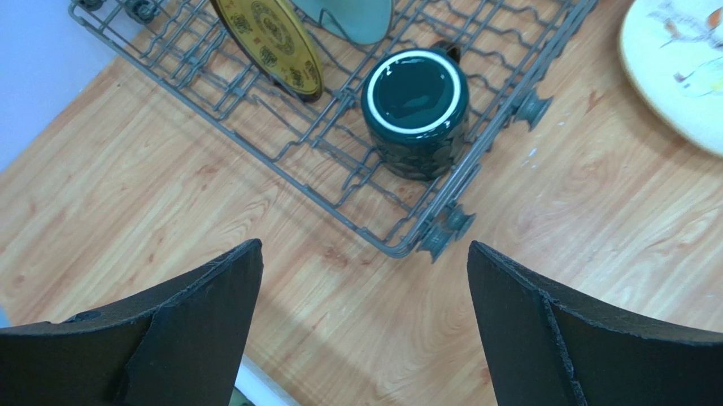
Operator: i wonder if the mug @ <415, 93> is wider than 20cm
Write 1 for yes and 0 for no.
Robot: 0
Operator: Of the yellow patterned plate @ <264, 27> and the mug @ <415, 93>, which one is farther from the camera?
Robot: the yellow patterned plate
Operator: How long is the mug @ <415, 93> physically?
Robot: ~11cm
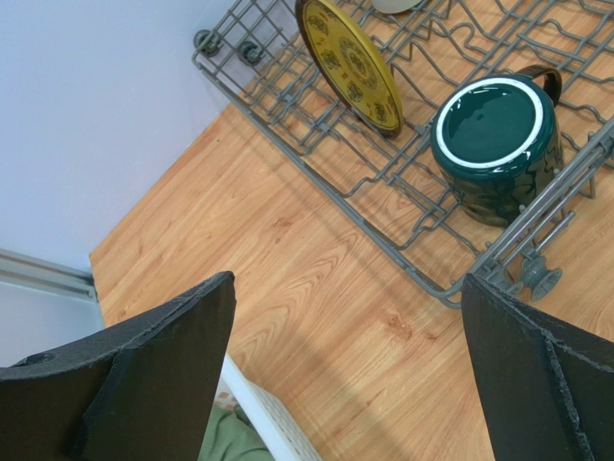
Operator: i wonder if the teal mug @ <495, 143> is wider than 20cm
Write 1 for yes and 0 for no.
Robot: 0
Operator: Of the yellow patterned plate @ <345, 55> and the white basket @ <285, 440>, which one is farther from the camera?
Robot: the yellow patterned plate
